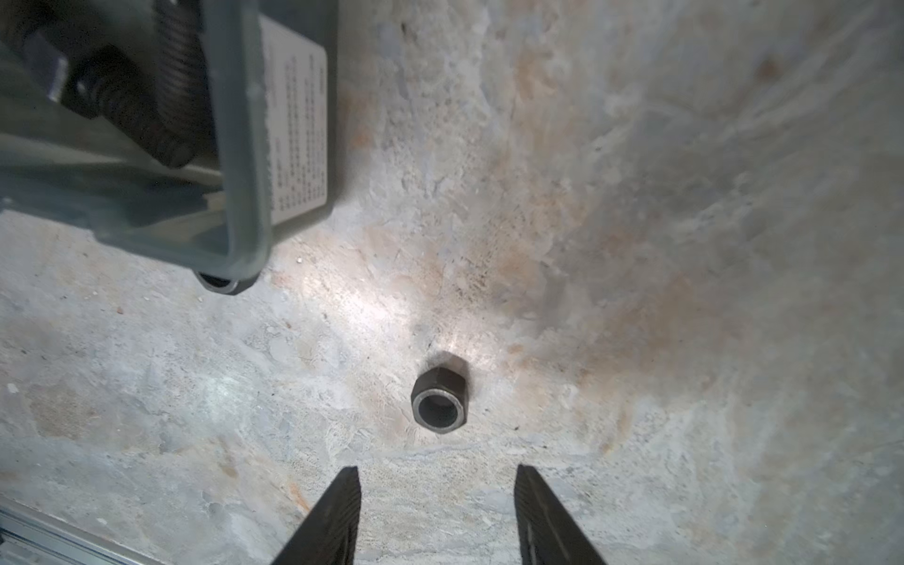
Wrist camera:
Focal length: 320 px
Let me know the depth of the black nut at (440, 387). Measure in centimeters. 11.5 cm
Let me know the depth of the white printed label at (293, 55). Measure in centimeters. 7.2 cm
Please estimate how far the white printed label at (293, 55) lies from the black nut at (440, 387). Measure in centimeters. 9.8 cm
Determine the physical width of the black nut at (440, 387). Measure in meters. 0.021 m
